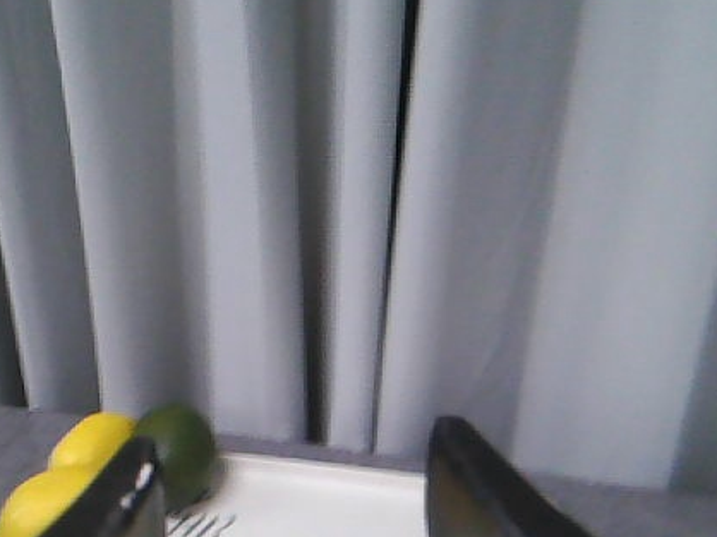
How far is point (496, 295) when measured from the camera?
0.66 metres

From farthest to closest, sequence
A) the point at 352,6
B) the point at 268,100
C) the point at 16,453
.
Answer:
the point at 16,453
the point at 268,100
the point at 352,6

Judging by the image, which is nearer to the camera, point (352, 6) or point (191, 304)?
point (352, 6)

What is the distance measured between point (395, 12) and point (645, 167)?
195 millimetres

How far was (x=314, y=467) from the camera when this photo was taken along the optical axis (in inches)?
25.49

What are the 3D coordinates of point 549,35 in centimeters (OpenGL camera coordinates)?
(12.5, 15.4, -57.1)

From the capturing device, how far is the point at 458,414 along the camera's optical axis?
70.3cm

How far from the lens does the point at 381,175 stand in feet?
1.97

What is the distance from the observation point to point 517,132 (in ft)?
1.98

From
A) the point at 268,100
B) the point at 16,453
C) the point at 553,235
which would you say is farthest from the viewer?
the point at 16,453

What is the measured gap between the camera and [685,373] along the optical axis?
2.047ft

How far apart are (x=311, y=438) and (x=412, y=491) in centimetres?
12.1

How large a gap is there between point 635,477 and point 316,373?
0.26 metres

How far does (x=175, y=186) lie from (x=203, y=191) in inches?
1.21

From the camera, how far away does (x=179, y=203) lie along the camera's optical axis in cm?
65.7

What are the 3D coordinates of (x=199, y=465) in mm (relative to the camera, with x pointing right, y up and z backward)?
(-116, -144, -612)

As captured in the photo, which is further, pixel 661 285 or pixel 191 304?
pixel 191 304

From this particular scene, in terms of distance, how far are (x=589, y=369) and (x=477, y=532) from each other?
0.59m

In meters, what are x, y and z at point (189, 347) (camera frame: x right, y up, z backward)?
(-0.146, -0.068, -0.721)

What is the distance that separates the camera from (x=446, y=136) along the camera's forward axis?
0.58m

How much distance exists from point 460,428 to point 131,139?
56.2 centimetres

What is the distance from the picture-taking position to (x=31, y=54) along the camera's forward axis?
628 mm
